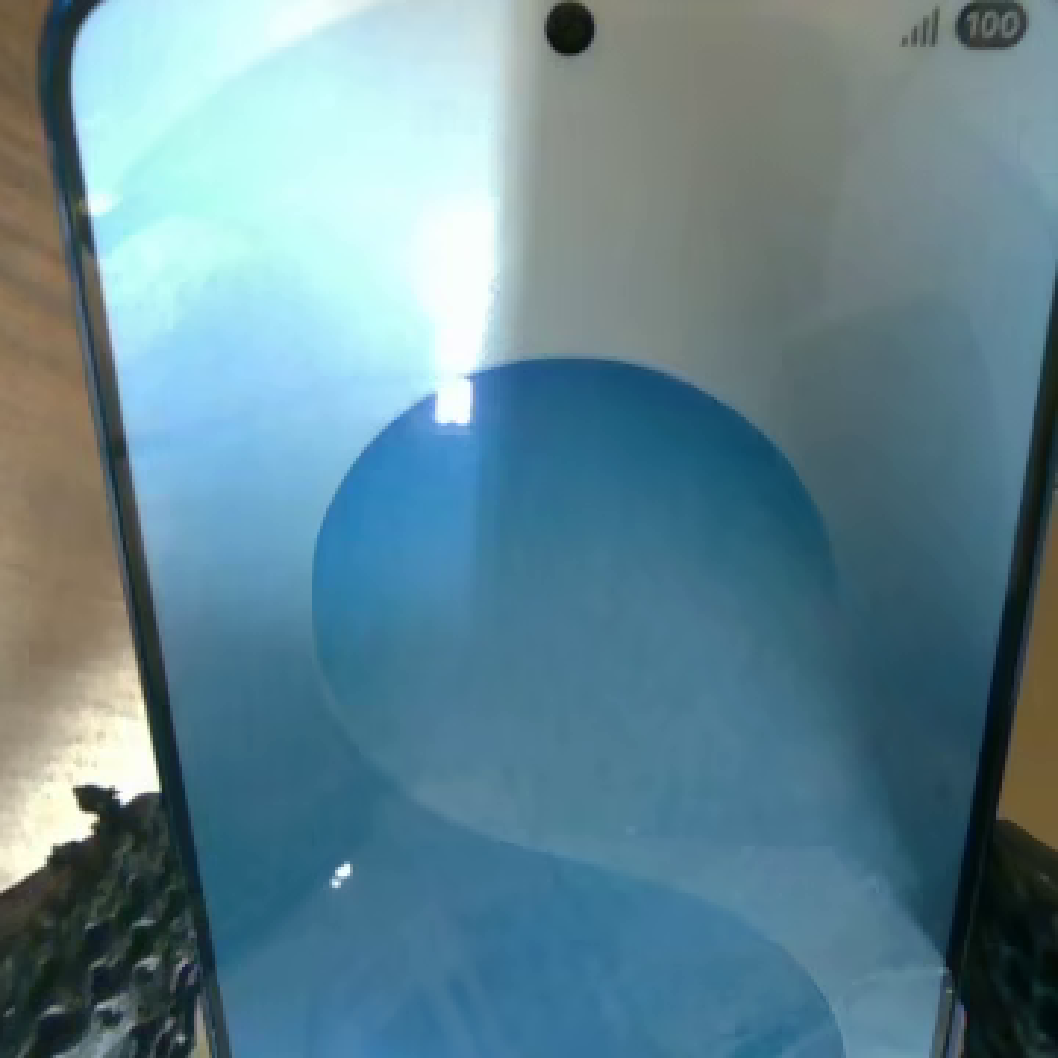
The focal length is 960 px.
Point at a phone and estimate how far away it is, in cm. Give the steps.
Position in the image: (583, 283)
Endpoints: (119, 529), (1041, 529)
Size in the image = 1041 - 119 = 922 px
Actual size ~ 7.3 cm
Distance from the camera = focal length * actual size / size in the image = 960 * 7.3 / 922 = 7.6 cm
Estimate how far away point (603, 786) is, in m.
0.085
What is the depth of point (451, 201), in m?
0.068
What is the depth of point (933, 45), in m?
0.064
